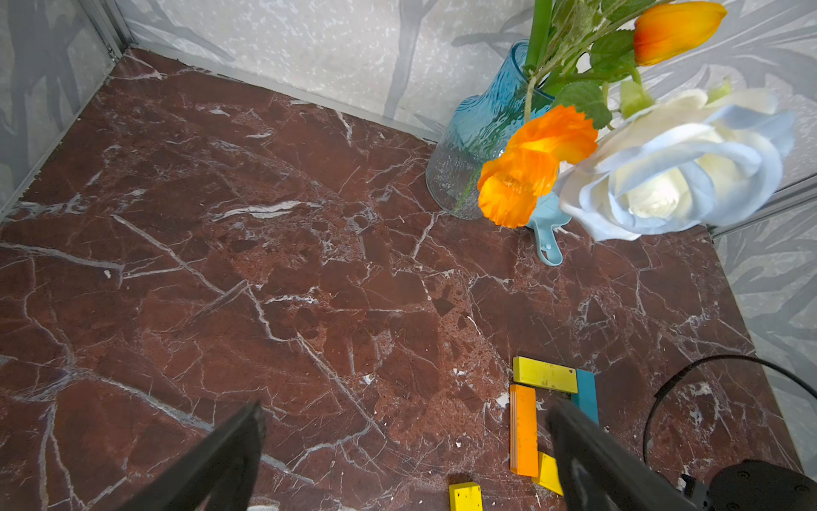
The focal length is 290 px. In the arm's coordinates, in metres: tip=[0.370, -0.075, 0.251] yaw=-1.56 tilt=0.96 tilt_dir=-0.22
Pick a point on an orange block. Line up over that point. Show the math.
Orange block: at (523, 394)
Spot straight below the gripper: (337, 407)
Offset right in the picture ≈ 0.223 m
Offset up in the picture ≈ 0.012 m
Picture right, in the arm's axes = (cos(yaw), sin(yaw)) = (cos(-1.56), sin(-1.56)) = (0.011, -1.000)
Picture up, in the arm's axes = (-sin(yaw), cos(yaw)) = (1.000, 0.011)
Move = offset right × picture right + offset up × picture up = 0.223 × (0.011, -1.000) + 0.012 × (1.000, 0.011) = (0.014, -0.223) m
Goal = tip + move = (0.370, -0.075) + (0.014, -0.223) = (0.384, -0.298) m
Distance to move = √(0.014² + (-0.223)²) = 0.223 m
Lined up to begin with (within 0.02 m)? 0.223 ≥ 0.02, so no
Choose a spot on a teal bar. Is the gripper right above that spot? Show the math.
Teal bar: at (585, 391)
Spot straight below the gripper: (337, 407)
Offset right in the picture ≈ 0.322 m
Offset up in the picture ≈ 0.016 m
Picture right, in the arm's axes = (cos(yaw), sin(yaw)) = (cos(-1.56), sin(-1.56)) = (0.011, -1.000)
Picture up, in the arm's axes = (-sin(yaw), cos(yaw)) = (1.000, 0.011)
Move = offset right × picture right + offset up × picture up = 0.322 × (0.011, -1.000) + 0.016 × (1.000, 0.011) = (0.020, -0.322) m
Goal = tip + move = (0.370, -0.075) + (0.020, -0.322) = (0.390, -0.397) m
Distance to move = √(0.020² + (-0.322)²) = 0.323 m
Lined up (within 0.02 m)? 0.323 ≥ 0.02, so no
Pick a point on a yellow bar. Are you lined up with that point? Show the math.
Yellow bar: at (537, 373)
Spot straight below the gripper: (337, 407)
Offset right in the picture ≈ 0.249 m
Offset up in the picture ≈ 0.035 m
Picture right, in the arm's axes = (cos(yaw), sin(yaw)) = (cos(-1.56), sin(-1.56)) = (0.011, -1.000)
Picture up, in the arm's axes = (-sin(yaw), cos(yaw)) = (1.000, 0.011)
Move = offset right × picture right + offset up × picture up = 0.249 × (0.011, -1.000) + 0.035 × (1.000, 0.011) = (0.038, -0.249) m
Goal = tip + move = (0.370, -0.075) + (0.038, -0.249) = (0.408, -0.324) m
Distance to move = √(0.038² + (-0.249)²) = 0.252 m
Lined up (within 0.02 m)? 0.252 ≥ 0.02, so no
